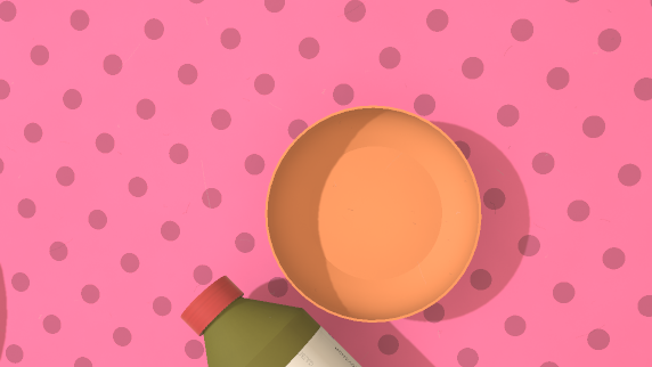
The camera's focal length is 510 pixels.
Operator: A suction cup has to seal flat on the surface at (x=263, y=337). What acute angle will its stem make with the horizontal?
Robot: about 42 deg
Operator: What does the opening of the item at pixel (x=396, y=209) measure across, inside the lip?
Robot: about 10cm
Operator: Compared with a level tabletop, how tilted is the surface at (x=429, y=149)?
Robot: about 37 deg
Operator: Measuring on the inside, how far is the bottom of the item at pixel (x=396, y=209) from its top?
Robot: about 2cm
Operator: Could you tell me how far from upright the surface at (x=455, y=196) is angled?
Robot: about 54 deg
